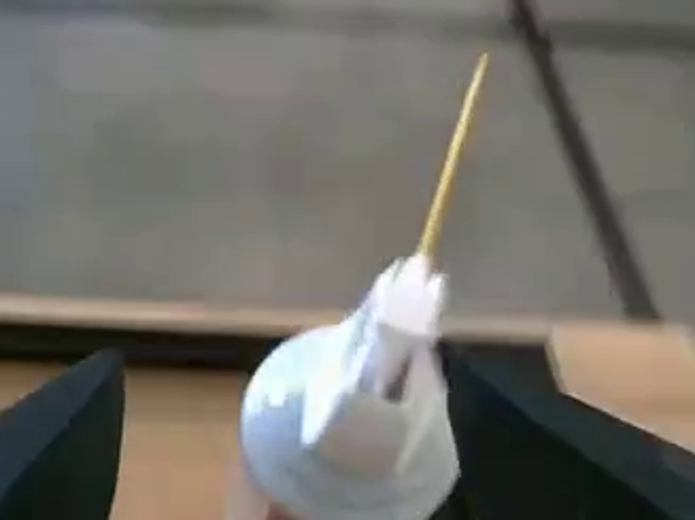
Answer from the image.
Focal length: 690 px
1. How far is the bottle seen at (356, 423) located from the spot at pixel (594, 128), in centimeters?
158.7 centimeters
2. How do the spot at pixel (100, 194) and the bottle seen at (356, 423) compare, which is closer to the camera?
the bottle seen at (356, 423)
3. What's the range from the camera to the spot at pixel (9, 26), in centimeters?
146.5 centimeters
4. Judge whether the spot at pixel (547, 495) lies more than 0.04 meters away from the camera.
yes
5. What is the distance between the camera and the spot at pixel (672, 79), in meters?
1.791 meters
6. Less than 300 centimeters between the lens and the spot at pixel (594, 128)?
yes
